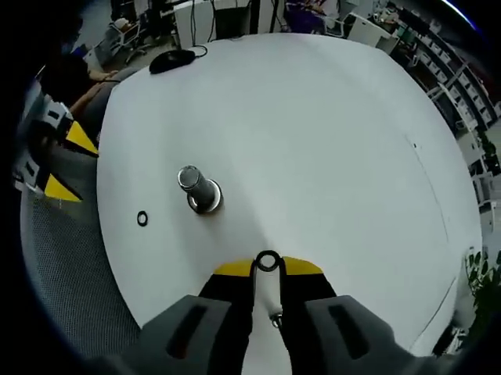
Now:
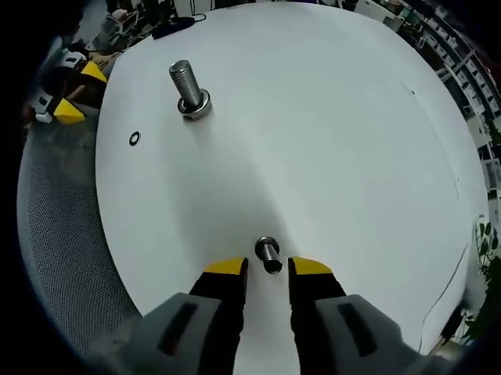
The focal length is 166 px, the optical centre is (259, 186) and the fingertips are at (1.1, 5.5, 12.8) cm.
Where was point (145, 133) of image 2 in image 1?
[153, 214]
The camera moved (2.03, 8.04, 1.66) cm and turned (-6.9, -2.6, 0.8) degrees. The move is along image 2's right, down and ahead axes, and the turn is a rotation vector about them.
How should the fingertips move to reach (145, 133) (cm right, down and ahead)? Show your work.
Match in image 1: (153, 214)
Lens distortion: too large to triangulate
Depth by eye ~ 16.0 cm
Right of the camera ~ -14.0 cm
Down from the camera ~ -6.6 cm
From the fingertips = (right, down, depth) - fingertips = (-14.0, -6.6, 16.0) - (1.1, 5.5, 12.8) = (-15.1, -12.1, 3.2) cm
Would the fingertips close on that exact spot? no
